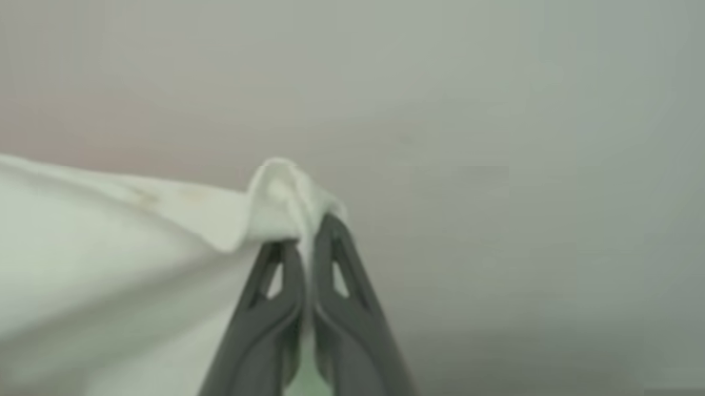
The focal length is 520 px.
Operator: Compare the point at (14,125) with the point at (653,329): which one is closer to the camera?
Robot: The point at (14,125).
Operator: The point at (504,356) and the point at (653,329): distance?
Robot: 5.0 inches.
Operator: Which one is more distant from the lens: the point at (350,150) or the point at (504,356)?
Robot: The point at (504,356).
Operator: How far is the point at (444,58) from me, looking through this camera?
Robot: 11.6 inches.
